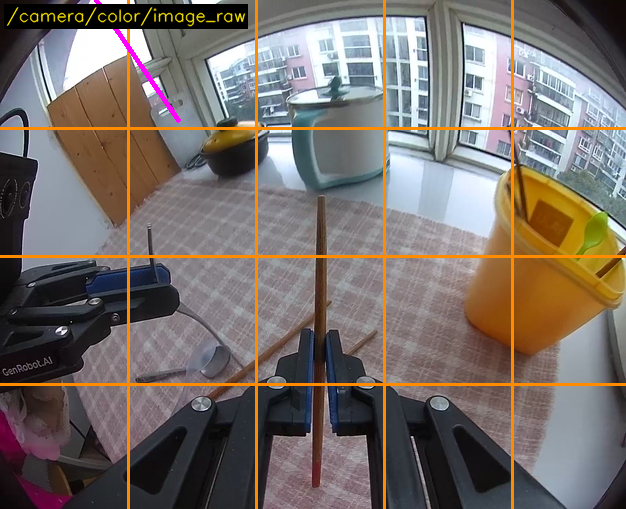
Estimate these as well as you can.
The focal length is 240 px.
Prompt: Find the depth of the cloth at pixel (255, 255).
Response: 0.326 metres

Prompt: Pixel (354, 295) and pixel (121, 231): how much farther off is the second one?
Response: 0.214 metres

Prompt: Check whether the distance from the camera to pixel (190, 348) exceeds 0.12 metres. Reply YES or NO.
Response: YES

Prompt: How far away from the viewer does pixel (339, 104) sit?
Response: 0.277 metres

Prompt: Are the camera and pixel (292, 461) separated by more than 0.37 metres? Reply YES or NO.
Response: NO

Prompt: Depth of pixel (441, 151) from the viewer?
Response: 0.398 metres

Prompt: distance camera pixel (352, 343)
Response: 0.231 metres

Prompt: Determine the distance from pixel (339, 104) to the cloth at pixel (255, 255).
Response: 0.246 metres

